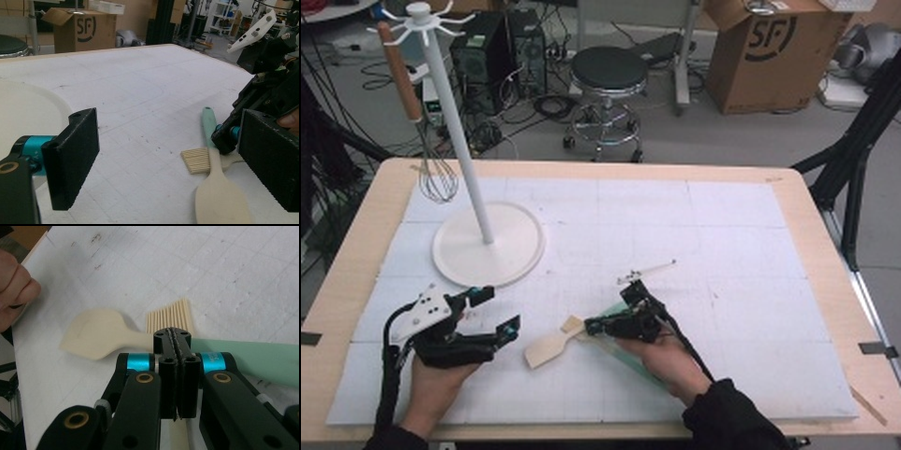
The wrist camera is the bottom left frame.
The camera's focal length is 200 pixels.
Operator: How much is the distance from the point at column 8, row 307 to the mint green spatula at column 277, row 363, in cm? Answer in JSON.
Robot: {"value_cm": 26.7}
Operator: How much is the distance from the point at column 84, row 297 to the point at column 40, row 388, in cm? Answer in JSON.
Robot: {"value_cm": 9.6}
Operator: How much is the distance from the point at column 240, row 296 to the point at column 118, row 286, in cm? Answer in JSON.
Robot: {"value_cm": 10.7}
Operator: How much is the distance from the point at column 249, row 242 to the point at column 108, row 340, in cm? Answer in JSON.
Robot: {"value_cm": 11.2}
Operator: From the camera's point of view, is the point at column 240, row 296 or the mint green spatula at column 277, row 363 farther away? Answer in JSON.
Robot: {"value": "point at column 240, row 296"}
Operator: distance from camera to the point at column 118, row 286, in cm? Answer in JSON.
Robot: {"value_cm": 18.2}
